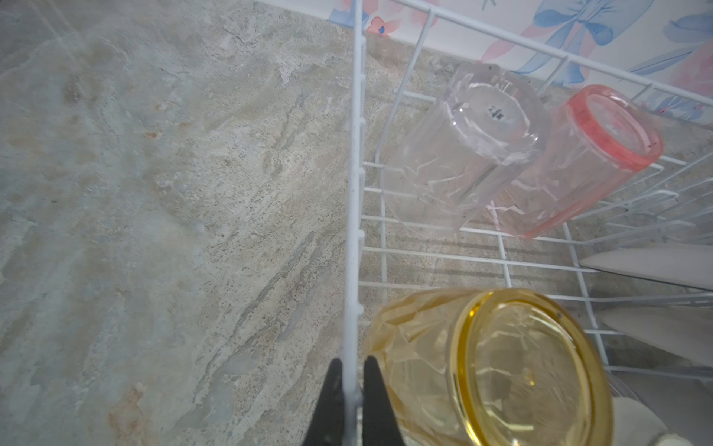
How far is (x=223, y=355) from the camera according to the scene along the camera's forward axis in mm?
168

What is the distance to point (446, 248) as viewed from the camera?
0.236 metres

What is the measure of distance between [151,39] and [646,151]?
41.0 centimetres

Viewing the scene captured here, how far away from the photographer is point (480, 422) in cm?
8.3

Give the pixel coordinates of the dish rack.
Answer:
(353, 184)

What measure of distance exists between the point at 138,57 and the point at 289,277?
24.1 centimetres

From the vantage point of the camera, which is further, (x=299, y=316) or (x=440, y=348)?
(x=299, y=316)

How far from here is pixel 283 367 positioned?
17.4 cm

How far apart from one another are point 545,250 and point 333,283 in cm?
22.8

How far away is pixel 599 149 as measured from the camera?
6.14 inches

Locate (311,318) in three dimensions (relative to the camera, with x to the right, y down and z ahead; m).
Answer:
(-0.030, 0.063, 0.188)

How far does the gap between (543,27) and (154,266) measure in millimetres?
522

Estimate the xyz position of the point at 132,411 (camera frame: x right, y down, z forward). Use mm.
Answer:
(-130, 102, 149)

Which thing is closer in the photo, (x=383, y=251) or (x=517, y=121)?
(x=517, y=121)

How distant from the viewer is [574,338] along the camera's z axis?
3.82 inches

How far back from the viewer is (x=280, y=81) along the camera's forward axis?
10.25 inches

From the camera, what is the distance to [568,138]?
0.531ft
